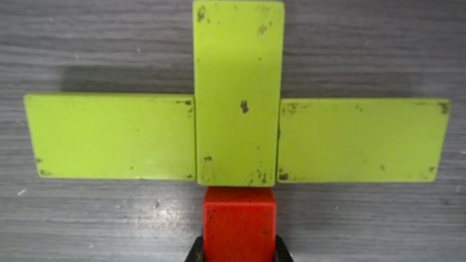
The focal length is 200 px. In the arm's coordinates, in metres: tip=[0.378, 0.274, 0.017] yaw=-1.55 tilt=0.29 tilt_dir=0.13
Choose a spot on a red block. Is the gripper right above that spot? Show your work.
Red block: at (239, 223)
Where the gripper would land: (242, 245)
Gap right in the image ~ -0.001 m
Gap up in the image ~ 0.022 m
Image right, in the arm's axes = (cos(yaw), sin(yaw)) = (cos(-1.55), sin(-1.55)) = (0.021, -1.000)
Image up, in the arm's axes = (-sin(yaw), cos(yaw)) = (1.000, 0.021)
Move = gap right * image right + gap up * image up = -0.001 * (0.021, -1.000) + 0.022 * (1.000, 0.021) = (0.022, 0.001) m
New position = tip + move = (0.378, 0.274) + (0.022, 0.001) = (0.400, 0.275) m
Distance to move = sqrt(0.022**2 + 0.001**2) = 0.022 m
Lined up (within 0.02 m)? 0.022 >= 0.02, so no
